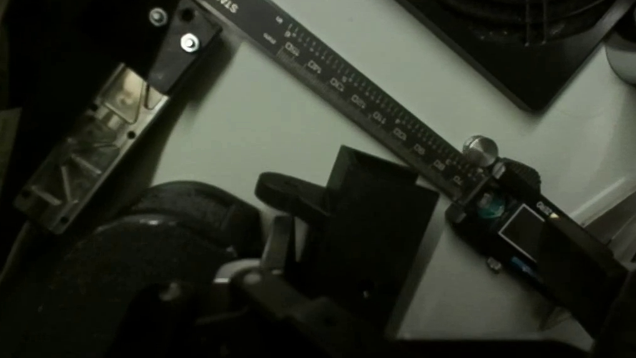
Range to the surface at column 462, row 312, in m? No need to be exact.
0.19
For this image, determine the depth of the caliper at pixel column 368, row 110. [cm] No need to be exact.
17
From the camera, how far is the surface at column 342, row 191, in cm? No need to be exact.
15
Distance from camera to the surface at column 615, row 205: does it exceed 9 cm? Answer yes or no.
yes
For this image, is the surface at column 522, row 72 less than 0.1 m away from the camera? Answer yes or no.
no
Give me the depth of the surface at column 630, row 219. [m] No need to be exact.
0.18
